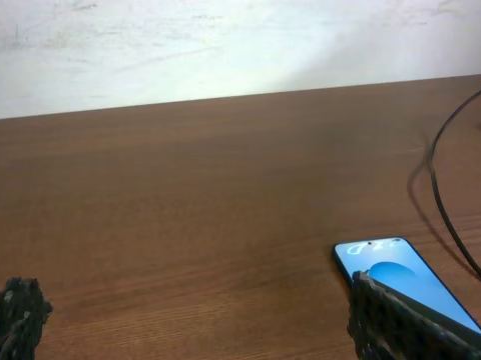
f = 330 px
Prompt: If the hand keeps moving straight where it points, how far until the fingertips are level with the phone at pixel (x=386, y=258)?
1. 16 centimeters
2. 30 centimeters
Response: 1.

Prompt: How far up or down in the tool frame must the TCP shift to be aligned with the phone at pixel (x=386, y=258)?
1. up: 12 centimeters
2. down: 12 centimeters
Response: 2.

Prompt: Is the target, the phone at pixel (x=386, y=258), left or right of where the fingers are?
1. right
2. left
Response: 1.

